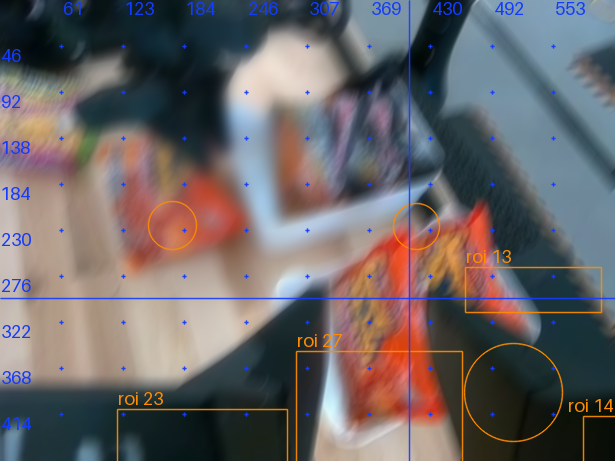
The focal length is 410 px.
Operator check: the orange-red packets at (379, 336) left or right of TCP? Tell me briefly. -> Should be right.
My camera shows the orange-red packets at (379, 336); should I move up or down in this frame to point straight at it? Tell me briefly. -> Go down.
